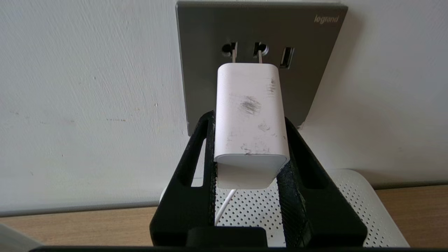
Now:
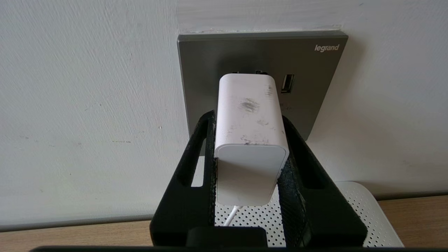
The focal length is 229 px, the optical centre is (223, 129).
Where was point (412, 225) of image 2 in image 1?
[407, 214]
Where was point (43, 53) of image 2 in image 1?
[36, 18]
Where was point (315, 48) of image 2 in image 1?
[315, 19]
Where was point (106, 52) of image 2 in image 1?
[102, 19]
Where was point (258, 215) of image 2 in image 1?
[254, 200]
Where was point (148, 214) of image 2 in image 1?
[142, 201]
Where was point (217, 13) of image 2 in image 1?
out of view
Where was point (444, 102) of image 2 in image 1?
[440, 86]
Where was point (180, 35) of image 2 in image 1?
[178, 2]
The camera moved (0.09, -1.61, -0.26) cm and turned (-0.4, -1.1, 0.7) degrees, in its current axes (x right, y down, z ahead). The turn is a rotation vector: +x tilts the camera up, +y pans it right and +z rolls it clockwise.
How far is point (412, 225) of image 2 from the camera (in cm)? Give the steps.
In image 1: (407, 214)
Lens distortion: small
Without the rotation = (407, 214) rotated by (0.4, 1.1, -0.7) degrees = (415, 211)
Disparity in y = 211 - 225 = -14 px
Pixels from centre = 211 - 129 = 82 px
Depth = (focal length * move down - pixels from centre * move ahead) / disparity = (229 * (-1.61) - 82 * (-0.26)) / (-14) = (-368.69 - (-21.32)) / (-14) = -347.37 / (-14) = 24.8 cm
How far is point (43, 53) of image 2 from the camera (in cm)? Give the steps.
In image 1: (36, 18)
Lens distortion: small
Without the rotation = (36, 18) rotated by (0.4, 1.1, -0.7) degrees = (41, 20)
Disparity in y = 20 - 53 = -33 px
Pixels from centre = 20 - 129 = -109 px
Depth = (focal length * move down - pixels from centre * move ahead) / disparity = (229 * (-1.61) - (-109) * (-0.26)) / (-33) = (-368.69 - 28.34) / (-33) = -397.03 / (-33) = 12.0 cm
